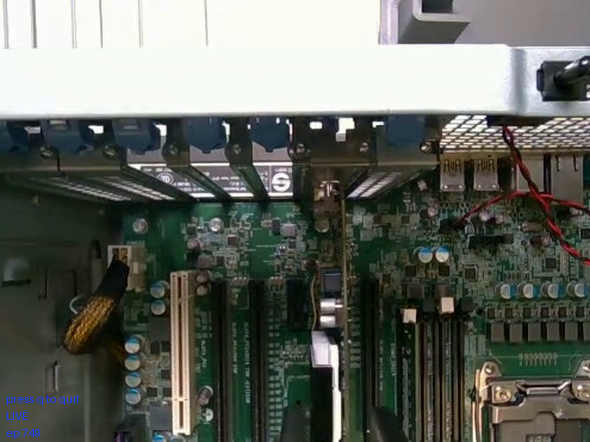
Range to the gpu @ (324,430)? 17.9 cm
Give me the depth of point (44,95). 11.2 cm
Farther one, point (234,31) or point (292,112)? point (234,31)
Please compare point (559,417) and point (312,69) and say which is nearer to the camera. point (312,69)
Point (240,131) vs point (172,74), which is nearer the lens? point (172,74)
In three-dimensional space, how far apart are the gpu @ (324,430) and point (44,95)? 14.8 cm
